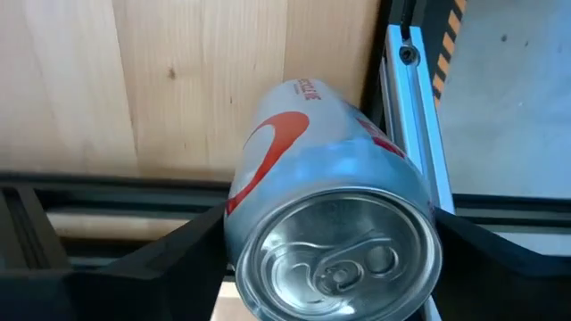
**Question:** From this vantage point, how far off is the spot at [451, 102]?
A) 19.2 inches
B) 11.9 inches
C) 7.4 inches
**Answer:** C

**Question:** Tell me the distance from the camera to the spot at [469, 154].
A) 48.2 inches
B) 8.0 inches
C) 14.5 inches
D) 26.5 inches
**Answer:** B

**Question:** Is the spot at [215, 150] nearer to the camera than the spot at [410, 251], or the other way round?
A) the spot at [410, 251]
B) the spot at [215, 150]
**Answer:** A

